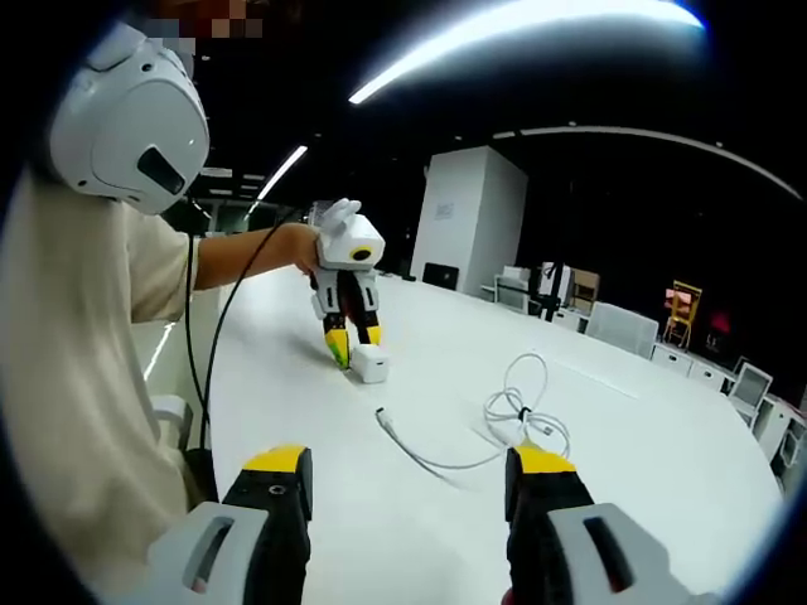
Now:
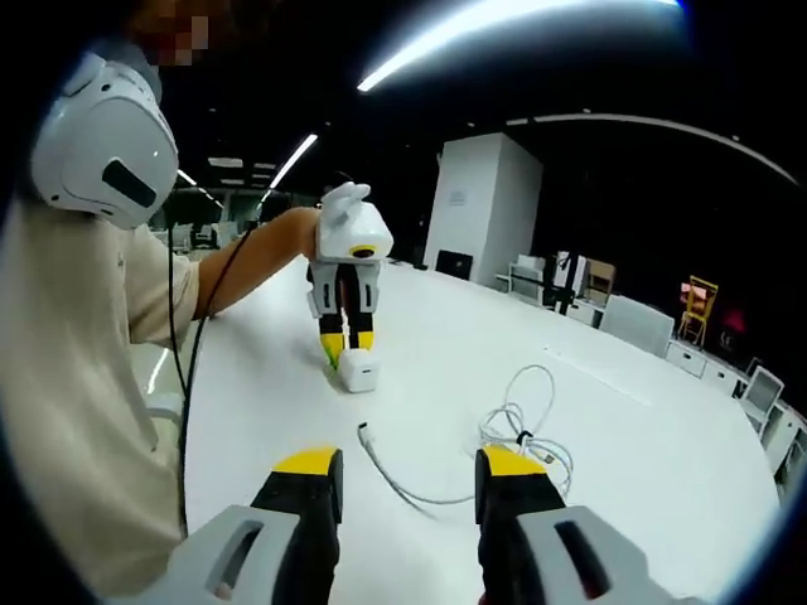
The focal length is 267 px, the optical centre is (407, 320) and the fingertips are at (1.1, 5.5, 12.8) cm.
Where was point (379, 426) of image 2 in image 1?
[393, 410]
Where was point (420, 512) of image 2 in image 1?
[439, 478]
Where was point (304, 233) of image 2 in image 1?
[304, 244]
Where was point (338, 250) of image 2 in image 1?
[340, 254]
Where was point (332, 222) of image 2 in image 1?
[332, 231]
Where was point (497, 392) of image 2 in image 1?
[496, 379]
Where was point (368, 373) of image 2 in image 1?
[381, 365]
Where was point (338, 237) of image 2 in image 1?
[339, 243]
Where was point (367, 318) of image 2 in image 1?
[372, 315]
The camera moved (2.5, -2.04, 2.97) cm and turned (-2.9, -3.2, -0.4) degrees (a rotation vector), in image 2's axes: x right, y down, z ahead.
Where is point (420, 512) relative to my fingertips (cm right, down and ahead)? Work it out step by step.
Same point in image 1: (439, 478)
Lens distortion: too large to triangulate
Depth ~ 14.3 cm
Right of the camera ~ 0.8 cm
Down from the camera ~ 12.7 cm
Offset = (right, down, depth) - fingertips = (0.8, 12.7, 14.3) - (1.1, 5.5, 12.8) = (-0.3, 7.2, 1.5) cm
Would closing now pinch that exact spot? no
